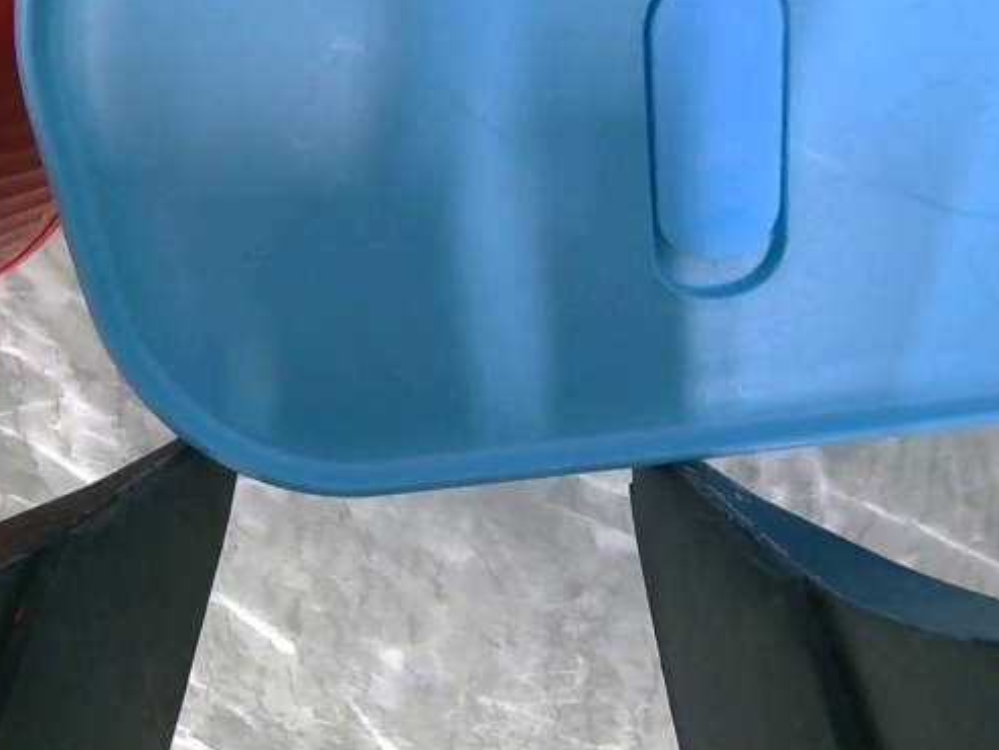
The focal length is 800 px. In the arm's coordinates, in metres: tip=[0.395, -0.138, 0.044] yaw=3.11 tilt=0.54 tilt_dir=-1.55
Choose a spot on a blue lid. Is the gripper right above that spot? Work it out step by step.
Blue lid: at (463, 175)
Where the gripper would land: (431, 448)
Gap right in the image ≈ 0.006 m
Gap up in the image ≈ 0.052 m
Image right, in the arm's axes = (cos(yaw), sin(yaw)) = (cos(3.11), sin(3.11)) = (-1.000, 0.032)
Image up, in the arm's axes = (-sin(yaw), cos(yaw)) = (-0.032, -1.000)
Move = gap right * image right + gap up * image up = 0.006 * (-1.000, 0.032) + 0.052 * (-0.032, -1.000) = (-0.008, -0.052) m
Target = tip + move = (0.395, -0.138) + (-0.008, -0.052) = (0.387, -0.190) m
Distance to move = sqrt((-0.008)^2 + (-0.052)^2) = 0.053 m
Lined up (within 0.02 m)? 0.053 >= 0.02, so no
